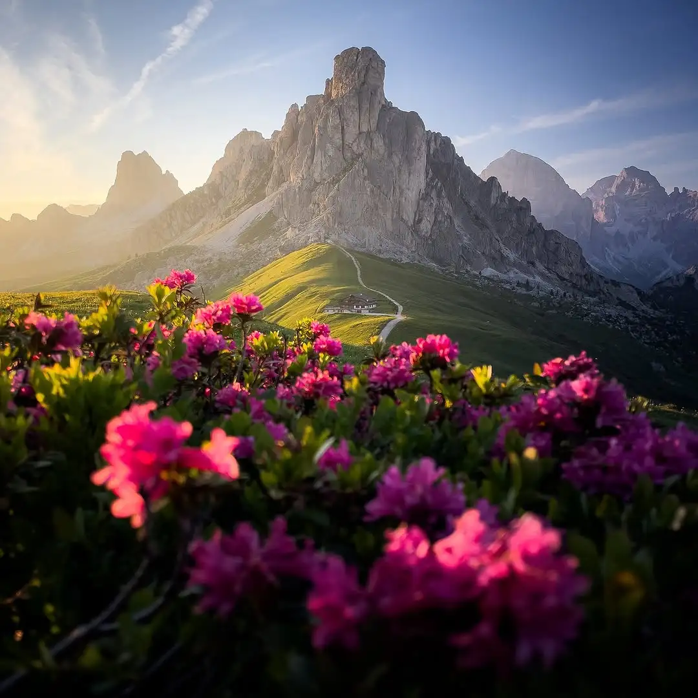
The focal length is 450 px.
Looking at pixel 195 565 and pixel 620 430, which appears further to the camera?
pixel 620 430

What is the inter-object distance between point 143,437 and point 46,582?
1118 millimetres

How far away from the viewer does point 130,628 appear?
4.74 ft

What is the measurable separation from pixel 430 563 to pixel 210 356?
9.82ft

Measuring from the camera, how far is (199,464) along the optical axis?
1.41 meters

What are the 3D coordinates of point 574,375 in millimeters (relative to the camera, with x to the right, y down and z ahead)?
(1633, 194, 3219)

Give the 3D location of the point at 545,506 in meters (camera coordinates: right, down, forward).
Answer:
(1.03, 0.83, 2.34)

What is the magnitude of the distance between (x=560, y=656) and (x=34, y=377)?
2974 mm

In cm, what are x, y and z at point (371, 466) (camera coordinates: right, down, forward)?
(11, 54, 205)

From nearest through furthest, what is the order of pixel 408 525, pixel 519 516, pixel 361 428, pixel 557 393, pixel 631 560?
pixel 631 560
pixel 408 525
pixel 519 516
pixel 557 393
pixel 361 428

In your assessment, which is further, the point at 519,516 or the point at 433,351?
the point at 433,351

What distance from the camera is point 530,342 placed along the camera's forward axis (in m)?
62.4

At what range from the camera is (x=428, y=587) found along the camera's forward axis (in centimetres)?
121

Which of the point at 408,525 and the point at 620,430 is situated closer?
the point at 408,525

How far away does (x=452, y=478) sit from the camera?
2291mm

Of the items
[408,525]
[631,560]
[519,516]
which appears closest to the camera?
[631,560]

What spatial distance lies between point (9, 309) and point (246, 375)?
914 inches

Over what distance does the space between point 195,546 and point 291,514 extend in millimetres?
547

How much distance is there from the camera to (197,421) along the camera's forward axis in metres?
3.24

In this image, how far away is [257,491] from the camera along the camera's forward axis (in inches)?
84.7

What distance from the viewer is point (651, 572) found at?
136 cm

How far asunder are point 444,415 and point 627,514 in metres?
1.69

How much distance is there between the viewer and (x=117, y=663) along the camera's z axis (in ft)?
4.65
